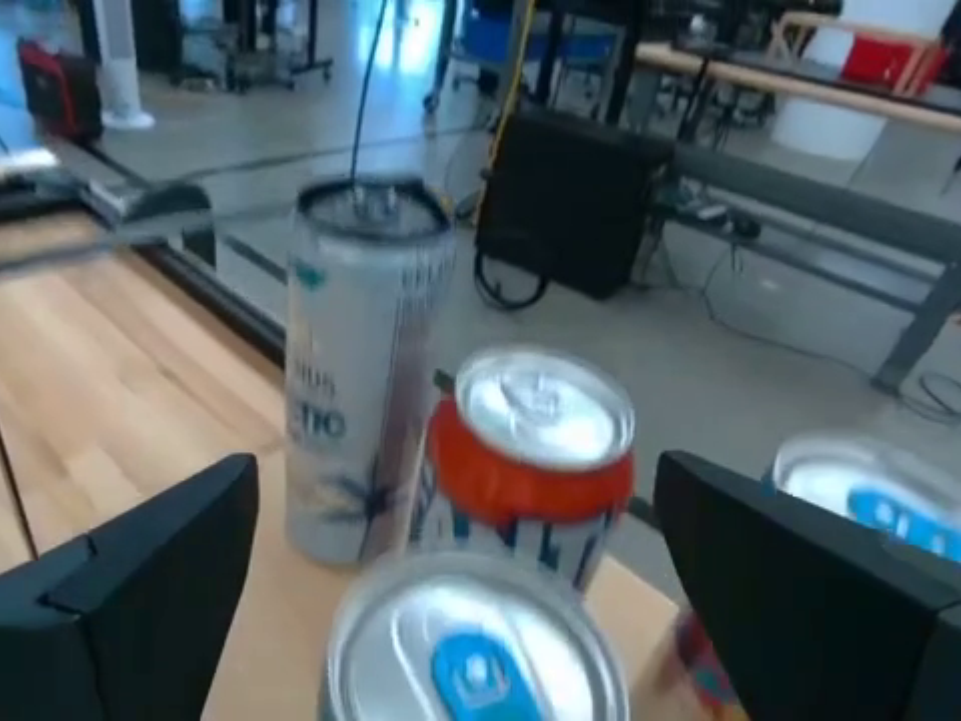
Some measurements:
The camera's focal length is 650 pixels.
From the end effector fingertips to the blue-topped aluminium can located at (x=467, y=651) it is 34 mm.
